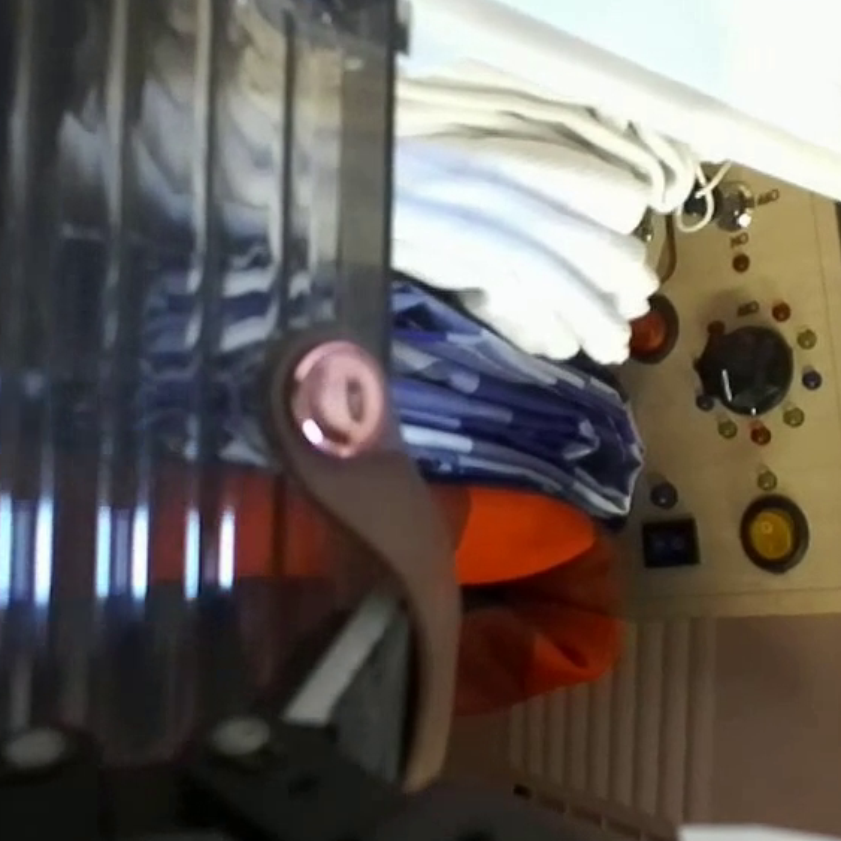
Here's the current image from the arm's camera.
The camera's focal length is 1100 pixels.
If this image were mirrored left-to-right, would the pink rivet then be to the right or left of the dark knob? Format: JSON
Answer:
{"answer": "right"}
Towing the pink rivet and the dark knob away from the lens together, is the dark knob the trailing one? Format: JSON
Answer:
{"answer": "no"}
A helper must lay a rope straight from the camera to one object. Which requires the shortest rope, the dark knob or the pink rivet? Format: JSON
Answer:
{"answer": "the pink rivet"}
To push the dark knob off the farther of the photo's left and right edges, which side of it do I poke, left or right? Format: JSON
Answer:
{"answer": "right"}
